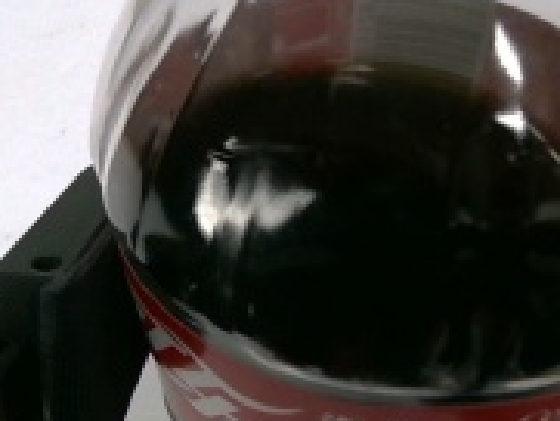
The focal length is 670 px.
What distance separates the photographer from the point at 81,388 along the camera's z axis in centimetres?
8.1

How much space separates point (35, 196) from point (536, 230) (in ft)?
0.678

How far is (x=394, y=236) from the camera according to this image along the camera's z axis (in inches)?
2.48

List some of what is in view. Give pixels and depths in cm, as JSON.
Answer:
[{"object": "cola bottle", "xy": [413, 221], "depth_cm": 6.3}]

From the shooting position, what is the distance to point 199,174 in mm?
69

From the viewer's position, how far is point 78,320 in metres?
0.079

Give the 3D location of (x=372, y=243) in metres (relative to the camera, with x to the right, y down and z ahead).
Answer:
(0.009, 0.003, 0.063)

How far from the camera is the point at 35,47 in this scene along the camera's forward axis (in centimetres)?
28.5

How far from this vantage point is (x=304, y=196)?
0.064m

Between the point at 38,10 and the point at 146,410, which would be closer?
the point at 146,410

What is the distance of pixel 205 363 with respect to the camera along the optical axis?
0.236ft

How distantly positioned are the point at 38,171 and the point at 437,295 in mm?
209

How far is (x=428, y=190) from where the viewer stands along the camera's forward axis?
6.3 cm

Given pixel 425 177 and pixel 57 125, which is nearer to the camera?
pixel 425 177

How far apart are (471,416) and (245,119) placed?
0.037 meters

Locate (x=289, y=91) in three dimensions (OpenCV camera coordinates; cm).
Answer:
(0.1, -1.2, 6.6)

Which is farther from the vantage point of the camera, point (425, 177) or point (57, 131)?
point (57, 131)
